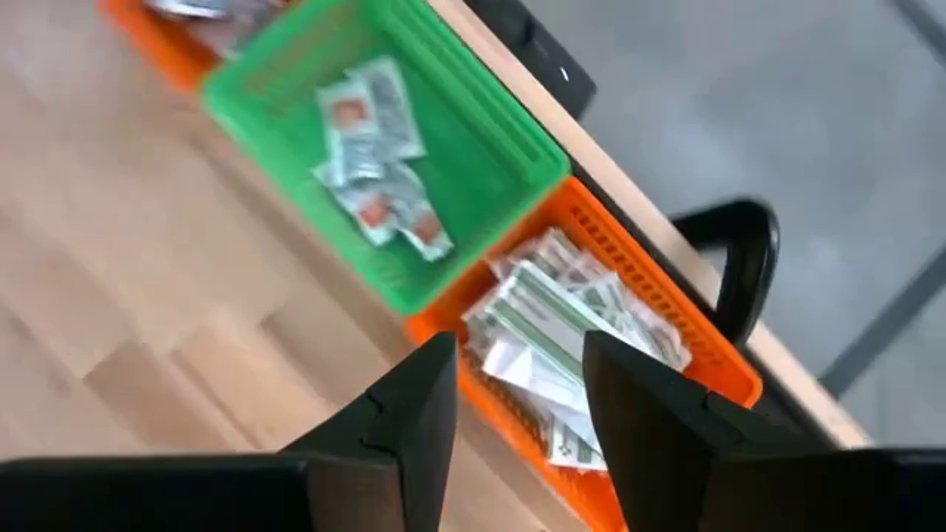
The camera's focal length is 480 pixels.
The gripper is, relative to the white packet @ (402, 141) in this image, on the right.
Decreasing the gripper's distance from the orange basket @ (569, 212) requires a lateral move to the right.
